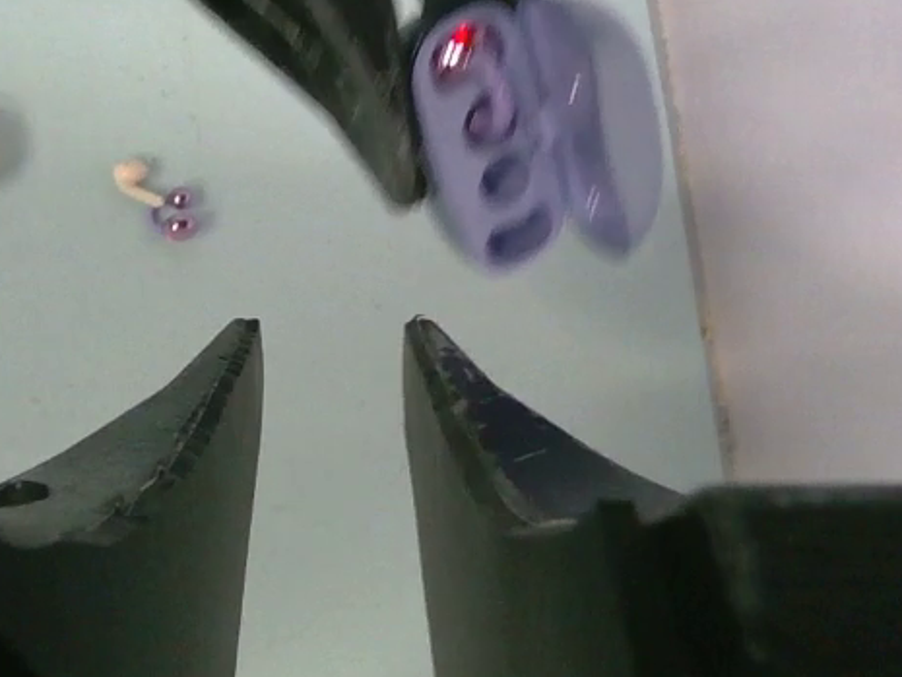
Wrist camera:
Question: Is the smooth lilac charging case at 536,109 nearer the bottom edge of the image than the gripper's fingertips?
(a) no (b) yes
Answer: (a)

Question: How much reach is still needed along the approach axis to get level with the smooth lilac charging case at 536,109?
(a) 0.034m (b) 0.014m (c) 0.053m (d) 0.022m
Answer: (c)

